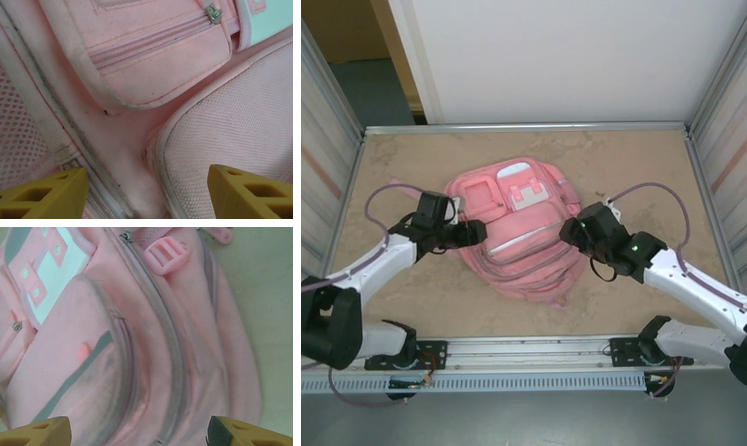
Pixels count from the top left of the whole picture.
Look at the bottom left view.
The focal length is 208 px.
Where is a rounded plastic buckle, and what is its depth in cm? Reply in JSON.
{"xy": [166, 254], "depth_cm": 19.2}
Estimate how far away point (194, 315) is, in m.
0.18
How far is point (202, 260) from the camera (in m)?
0.20
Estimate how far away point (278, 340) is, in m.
0.18
